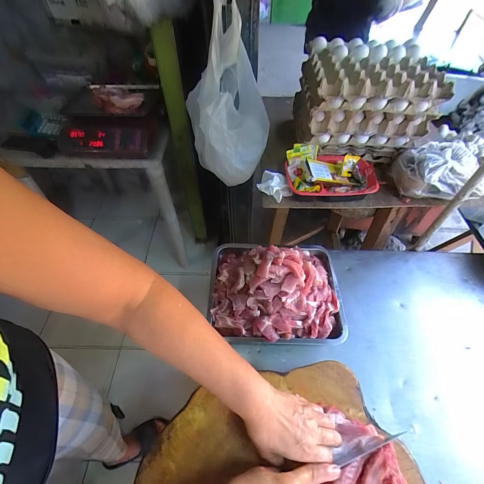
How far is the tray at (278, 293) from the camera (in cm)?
64.2
